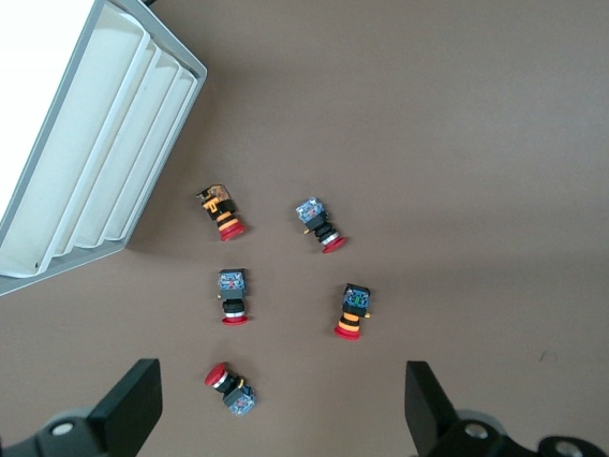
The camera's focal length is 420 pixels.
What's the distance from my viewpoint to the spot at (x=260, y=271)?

Roughly 61.9 cm.

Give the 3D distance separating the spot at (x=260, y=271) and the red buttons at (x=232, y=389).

Roughly 18.0 cm.

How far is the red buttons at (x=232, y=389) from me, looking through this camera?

Roughly 61.7 cm.

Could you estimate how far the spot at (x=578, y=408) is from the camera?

Roughly 63.5 cm.

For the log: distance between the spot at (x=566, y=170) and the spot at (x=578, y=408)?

Roughly 36.9 cm.

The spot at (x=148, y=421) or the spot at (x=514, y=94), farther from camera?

The spot at (x=514, y=94).

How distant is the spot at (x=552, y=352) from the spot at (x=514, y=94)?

Roughly 38.9 cm.

